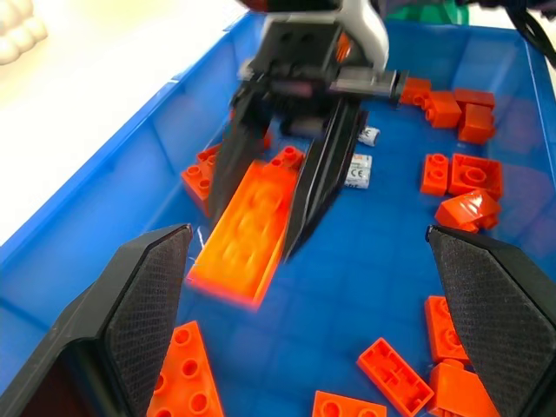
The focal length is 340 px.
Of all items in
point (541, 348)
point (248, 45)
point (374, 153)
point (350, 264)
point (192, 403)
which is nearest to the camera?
point (541, 348)

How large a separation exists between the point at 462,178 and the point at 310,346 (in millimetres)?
150

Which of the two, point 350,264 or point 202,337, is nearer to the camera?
point 202,337

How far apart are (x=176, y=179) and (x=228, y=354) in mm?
124

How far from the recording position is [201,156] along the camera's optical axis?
0.243 metres

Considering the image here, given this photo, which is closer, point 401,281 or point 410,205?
point 401,281

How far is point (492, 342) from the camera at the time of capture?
0.071 m

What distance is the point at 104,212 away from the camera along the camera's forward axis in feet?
0.604

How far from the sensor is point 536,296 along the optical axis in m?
0.062

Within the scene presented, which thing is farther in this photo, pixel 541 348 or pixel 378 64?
pixel 378 64

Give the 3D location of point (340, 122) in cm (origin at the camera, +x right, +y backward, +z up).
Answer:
(2.8, -15.0, 4.1)

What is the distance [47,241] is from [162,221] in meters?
0.074

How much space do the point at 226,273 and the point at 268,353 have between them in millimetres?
54

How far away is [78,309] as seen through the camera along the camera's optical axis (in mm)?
61

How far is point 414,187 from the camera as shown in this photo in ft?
0.758

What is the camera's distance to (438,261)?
0.316 feet

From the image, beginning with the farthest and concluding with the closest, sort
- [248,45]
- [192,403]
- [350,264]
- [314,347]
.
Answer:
[248,45] → [350,264] → [314,347] → [192,403]

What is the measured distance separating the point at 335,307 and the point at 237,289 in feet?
0.220

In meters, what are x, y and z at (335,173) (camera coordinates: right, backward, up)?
(0.025, -0.143, 0.017)

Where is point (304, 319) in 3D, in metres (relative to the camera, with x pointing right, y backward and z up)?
(0.015, -0.178, -0.054)

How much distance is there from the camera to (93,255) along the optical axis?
0.181 meters

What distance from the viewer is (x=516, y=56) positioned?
0.254 meters
